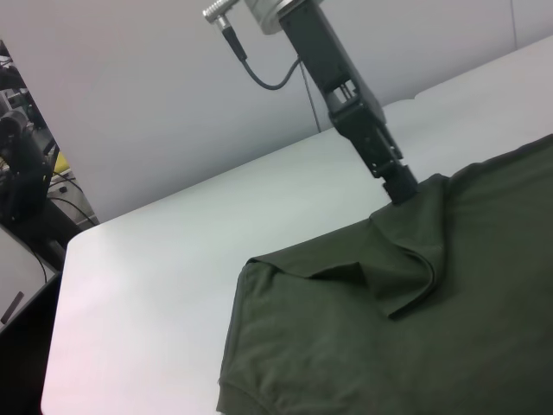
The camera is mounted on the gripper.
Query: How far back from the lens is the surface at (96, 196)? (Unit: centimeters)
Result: Approx. 81.8 centimeters.
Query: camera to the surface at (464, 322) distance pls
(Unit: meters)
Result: Approx. 0.381 meters.
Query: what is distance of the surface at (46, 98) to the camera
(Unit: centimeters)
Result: Approx. 73.6 centimeters.
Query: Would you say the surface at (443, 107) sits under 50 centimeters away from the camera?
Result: No.
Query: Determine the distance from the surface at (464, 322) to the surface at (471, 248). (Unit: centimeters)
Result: Approx. 9.2 centimeters.
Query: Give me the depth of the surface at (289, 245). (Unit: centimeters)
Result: Approx. 56.5 centimeters.
